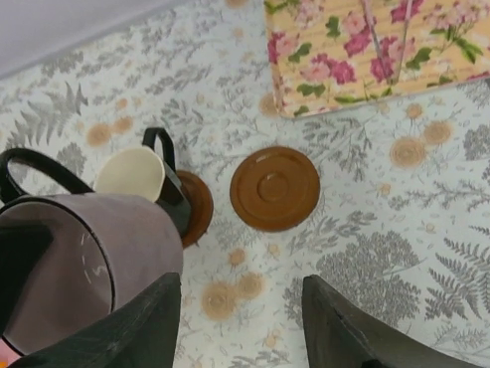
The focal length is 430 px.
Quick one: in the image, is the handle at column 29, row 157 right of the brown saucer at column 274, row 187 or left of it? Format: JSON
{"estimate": "left"}
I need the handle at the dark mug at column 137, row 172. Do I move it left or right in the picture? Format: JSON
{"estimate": "right"}
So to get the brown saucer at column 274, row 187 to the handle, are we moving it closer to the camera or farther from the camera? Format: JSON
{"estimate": "closer"}
